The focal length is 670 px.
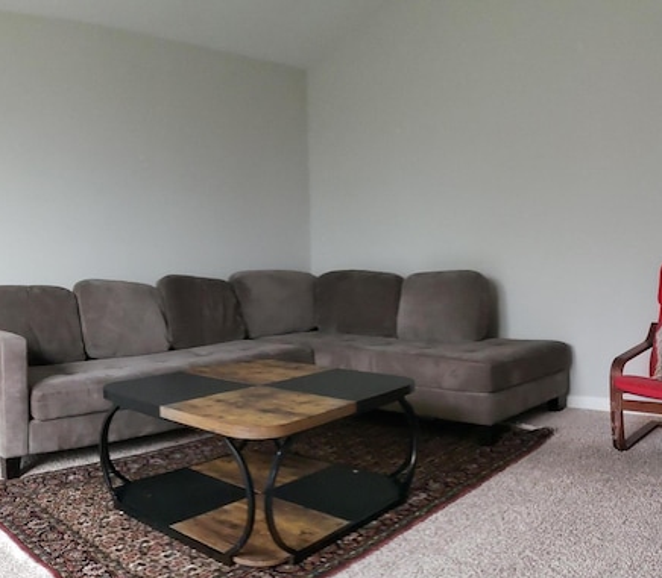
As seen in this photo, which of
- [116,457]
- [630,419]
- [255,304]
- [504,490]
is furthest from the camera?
[255,304]

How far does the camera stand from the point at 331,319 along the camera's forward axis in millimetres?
4662

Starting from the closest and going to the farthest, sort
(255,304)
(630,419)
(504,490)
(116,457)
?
(504,490), (116,457), (630,419), (255,304)

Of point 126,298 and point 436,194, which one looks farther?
point 436,194

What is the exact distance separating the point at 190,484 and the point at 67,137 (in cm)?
243

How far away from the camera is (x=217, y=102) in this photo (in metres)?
4.82

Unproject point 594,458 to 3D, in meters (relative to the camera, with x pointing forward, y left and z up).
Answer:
(3.00, -1.19, -0.77)

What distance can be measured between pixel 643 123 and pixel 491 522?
2.53m

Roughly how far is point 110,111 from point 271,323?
5.51 feet

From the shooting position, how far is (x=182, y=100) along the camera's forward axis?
15.1ft

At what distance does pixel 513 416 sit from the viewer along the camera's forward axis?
3.60 meters

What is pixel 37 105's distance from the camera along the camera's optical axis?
3.98 m

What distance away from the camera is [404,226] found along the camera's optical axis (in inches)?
189

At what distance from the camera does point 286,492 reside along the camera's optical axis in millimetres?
2565

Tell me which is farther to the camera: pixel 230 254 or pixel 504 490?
pixel 230 254

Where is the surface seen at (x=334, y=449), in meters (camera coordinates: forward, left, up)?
(3.19, -0.02, -0.78)

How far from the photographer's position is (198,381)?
2.63 metres

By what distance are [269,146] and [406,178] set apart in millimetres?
1100

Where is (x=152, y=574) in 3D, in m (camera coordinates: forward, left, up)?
(1.94, 0.53, -0.85)

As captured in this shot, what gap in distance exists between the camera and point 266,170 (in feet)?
16.8

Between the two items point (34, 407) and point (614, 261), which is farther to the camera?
point (614, 261)

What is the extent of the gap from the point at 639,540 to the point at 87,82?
382cm

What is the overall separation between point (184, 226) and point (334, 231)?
1.21 m
